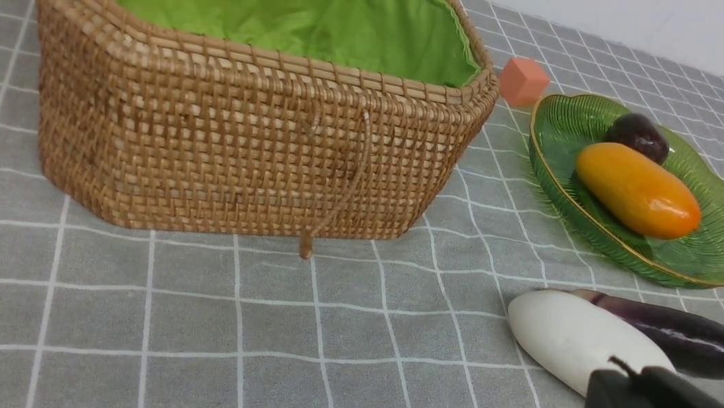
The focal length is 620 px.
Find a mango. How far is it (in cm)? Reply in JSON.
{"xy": [647, 198], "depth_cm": 52.3}
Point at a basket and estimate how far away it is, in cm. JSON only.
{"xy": [211, 135], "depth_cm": 33.4}
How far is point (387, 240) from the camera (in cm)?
46.3
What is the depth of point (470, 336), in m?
0.435
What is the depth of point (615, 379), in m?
0.108
